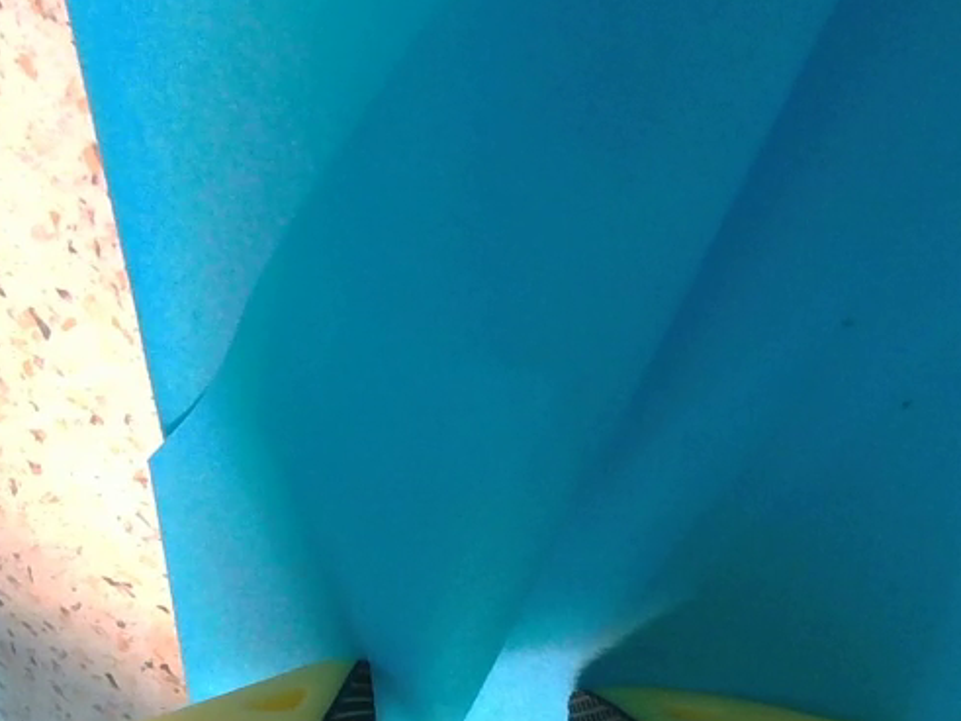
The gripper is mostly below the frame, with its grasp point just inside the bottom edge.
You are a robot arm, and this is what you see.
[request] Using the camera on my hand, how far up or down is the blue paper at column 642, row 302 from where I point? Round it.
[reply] 5 centimeters up
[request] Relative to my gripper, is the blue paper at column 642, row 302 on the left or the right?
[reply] Right
